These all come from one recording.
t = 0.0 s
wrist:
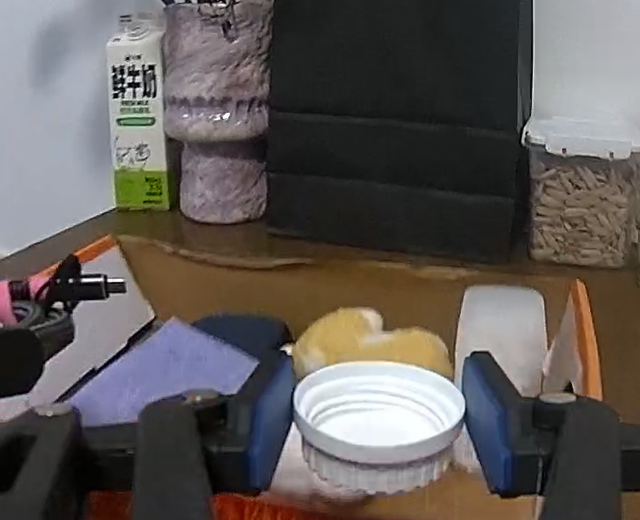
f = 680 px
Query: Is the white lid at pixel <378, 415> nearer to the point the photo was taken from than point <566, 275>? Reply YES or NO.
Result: YES
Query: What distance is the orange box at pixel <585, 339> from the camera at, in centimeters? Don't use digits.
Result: thirty-three centimetres
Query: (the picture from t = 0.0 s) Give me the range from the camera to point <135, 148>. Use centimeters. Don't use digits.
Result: seventy-nine centimetres
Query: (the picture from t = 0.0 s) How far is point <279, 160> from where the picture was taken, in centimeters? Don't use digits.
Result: seventy centimetres
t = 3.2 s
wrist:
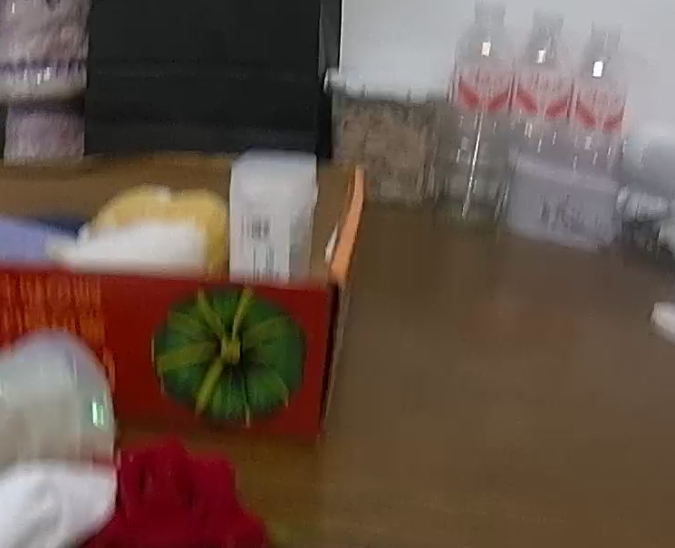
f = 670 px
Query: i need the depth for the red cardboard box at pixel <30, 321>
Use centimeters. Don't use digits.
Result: twenty-six centimetres
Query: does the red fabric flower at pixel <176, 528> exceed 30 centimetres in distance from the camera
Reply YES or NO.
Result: NO
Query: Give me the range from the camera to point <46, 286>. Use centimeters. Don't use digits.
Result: twenty-five centimetres
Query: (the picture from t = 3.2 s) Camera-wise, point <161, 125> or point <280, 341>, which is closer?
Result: point <280, 341>
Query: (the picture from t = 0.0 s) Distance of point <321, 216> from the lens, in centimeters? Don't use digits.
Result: seventy centimetres
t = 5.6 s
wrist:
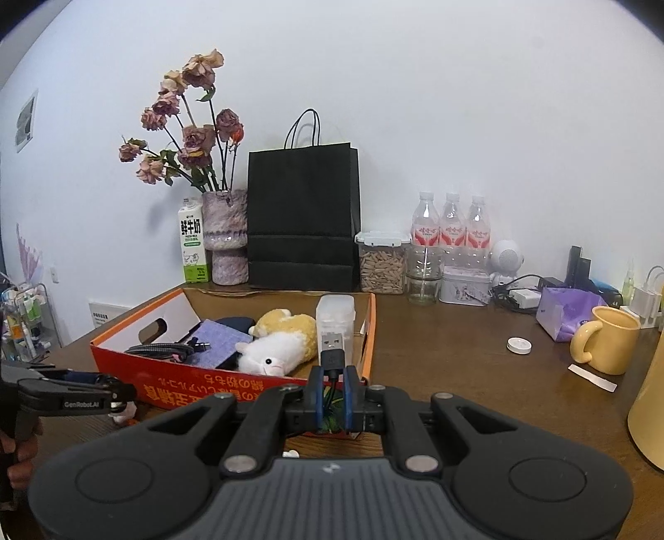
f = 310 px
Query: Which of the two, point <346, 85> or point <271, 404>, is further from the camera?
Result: point <346, 85>
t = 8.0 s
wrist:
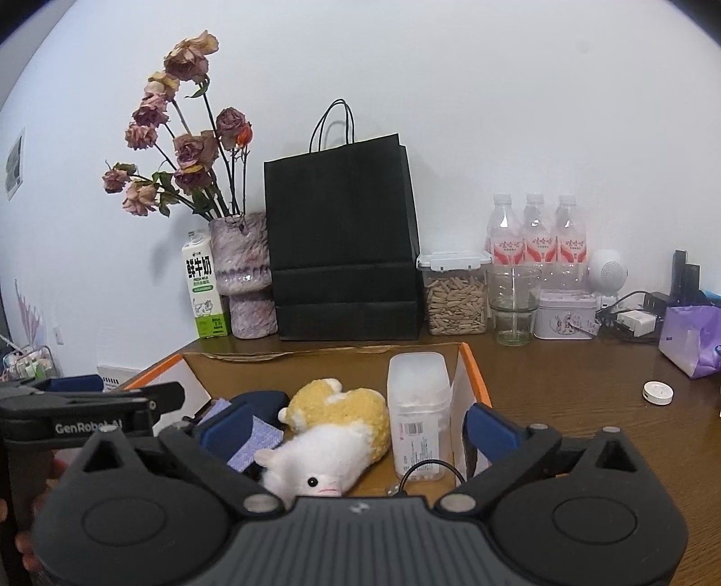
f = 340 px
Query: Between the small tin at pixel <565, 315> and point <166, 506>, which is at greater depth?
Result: the small tin at pixel <565, 315>
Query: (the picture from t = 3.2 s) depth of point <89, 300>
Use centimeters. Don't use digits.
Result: twenty-five centimetres
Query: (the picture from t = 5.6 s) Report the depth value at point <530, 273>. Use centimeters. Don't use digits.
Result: sixty-eight centimetres
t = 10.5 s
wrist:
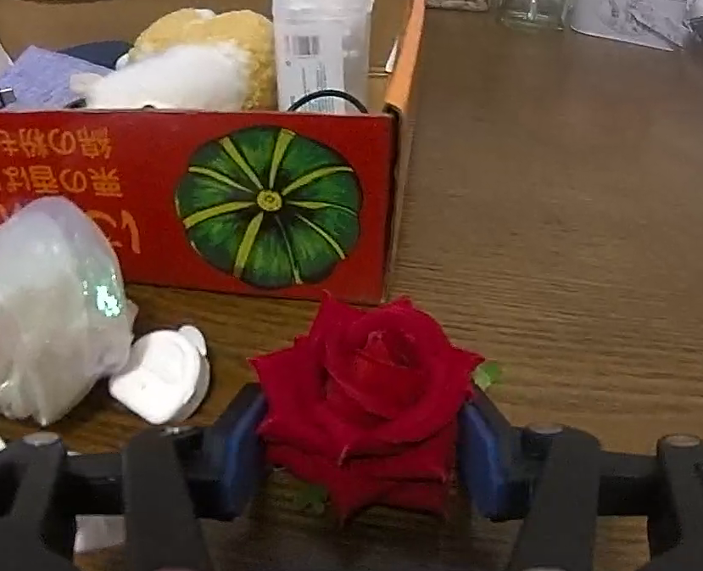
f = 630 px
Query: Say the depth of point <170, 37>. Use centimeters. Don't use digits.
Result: thirty-two centimetres
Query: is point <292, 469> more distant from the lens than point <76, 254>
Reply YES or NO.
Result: NO
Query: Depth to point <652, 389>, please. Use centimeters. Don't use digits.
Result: nineteen centimetres
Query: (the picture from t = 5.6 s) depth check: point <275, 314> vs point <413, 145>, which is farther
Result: point <413, 145>
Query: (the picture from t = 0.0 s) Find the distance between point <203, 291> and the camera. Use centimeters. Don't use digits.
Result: forty-nine centimetres
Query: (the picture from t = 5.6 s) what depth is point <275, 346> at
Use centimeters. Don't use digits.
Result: thirty-six centimetres
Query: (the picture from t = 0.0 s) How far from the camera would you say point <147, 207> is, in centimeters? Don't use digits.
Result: eighty-two centimetres
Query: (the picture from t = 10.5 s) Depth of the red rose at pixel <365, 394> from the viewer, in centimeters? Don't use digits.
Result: twelve centimetres
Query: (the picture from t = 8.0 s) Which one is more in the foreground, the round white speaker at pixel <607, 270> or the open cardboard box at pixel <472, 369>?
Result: the open cardboard box
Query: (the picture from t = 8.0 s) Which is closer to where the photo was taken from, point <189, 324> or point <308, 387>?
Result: point <308, 387>
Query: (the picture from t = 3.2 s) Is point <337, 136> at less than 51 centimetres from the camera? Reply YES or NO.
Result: NO
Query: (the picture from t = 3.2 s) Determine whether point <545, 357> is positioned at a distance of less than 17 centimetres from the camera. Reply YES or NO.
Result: NO
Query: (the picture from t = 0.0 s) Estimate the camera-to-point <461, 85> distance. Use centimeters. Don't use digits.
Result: sixty centimetres
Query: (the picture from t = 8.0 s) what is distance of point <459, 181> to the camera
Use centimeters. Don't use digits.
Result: fifty-six centimetres
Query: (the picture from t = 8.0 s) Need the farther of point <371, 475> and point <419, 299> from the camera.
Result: point <419, 299>
